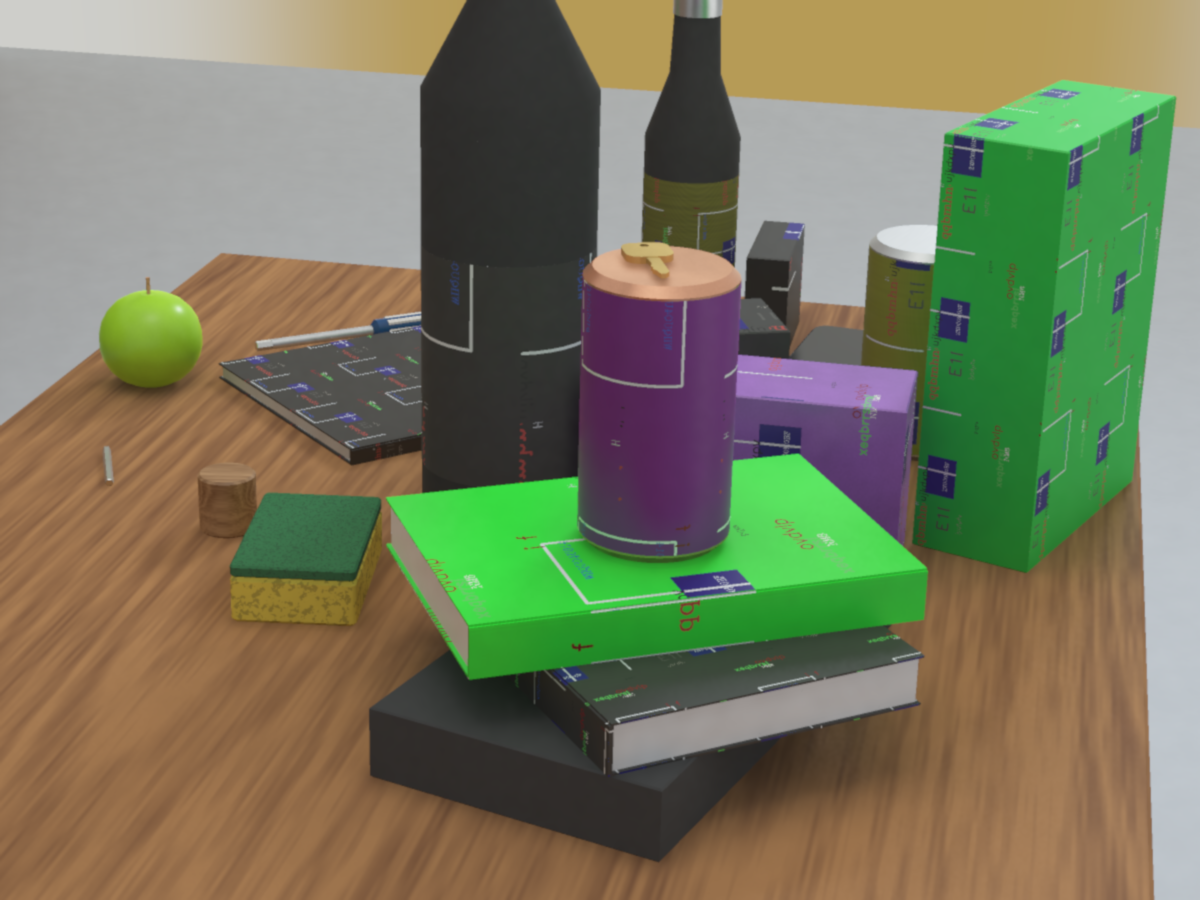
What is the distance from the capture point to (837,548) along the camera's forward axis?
3.269 feet

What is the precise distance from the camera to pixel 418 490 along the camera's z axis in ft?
4.116

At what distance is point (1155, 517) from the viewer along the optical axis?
11.017ft

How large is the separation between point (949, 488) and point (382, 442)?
1.055 ft

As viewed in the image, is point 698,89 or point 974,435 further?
point 698,89

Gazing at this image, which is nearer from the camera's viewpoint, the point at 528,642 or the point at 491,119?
the point at 528,642

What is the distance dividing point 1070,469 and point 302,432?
1.430 ft

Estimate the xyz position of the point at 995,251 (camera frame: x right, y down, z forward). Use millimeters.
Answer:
(192, -97, 1126)

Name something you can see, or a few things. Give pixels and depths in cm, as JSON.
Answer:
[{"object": "key", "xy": [649, 256], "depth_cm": 96.1}, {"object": "box", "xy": [777, 270], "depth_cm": 144.1}]

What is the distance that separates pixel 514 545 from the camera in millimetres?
991

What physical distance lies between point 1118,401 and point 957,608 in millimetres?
181

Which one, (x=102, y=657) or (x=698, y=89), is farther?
(x=698, y=89)

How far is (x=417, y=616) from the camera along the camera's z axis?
110.8cm

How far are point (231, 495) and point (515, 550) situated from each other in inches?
9.69

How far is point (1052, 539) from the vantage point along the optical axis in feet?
3.914

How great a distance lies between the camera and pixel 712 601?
3.114 feet

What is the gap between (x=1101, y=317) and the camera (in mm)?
1184

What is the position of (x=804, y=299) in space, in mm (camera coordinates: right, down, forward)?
(379, -279, 4295)
